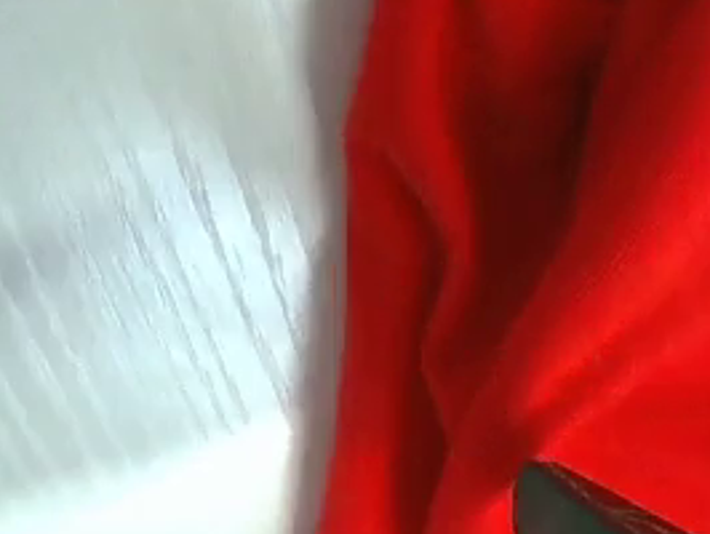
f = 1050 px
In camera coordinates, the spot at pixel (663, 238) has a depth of 12.6 cm.
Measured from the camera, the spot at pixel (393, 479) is 17.2 cm away.
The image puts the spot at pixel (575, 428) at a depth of 15.1 cm.
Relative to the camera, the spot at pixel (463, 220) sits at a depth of 13.5 cm.
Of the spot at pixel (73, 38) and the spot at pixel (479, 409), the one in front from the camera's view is the spot at pixel (73, 38).
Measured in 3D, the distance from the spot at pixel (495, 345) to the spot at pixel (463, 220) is 1.8 cm.
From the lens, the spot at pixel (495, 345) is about 14.2 cm away.
